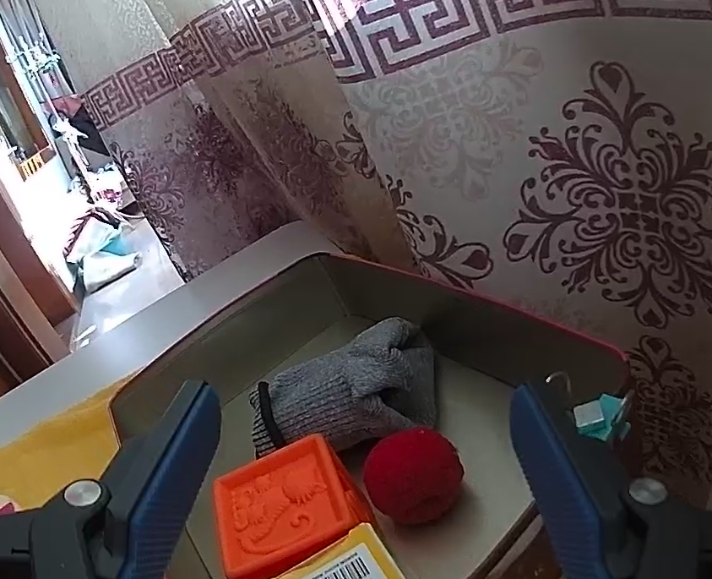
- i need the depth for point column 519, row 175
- ~0.223 metres.
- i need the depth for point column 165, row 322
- ~0.514 metres.
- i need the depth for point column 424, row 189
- ~0.226 metres.
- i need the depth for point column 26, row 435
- ~0.421 metres.
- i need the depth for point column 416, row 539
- ~0.203 metres.
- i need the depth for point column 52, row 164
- ~3.602 metres.
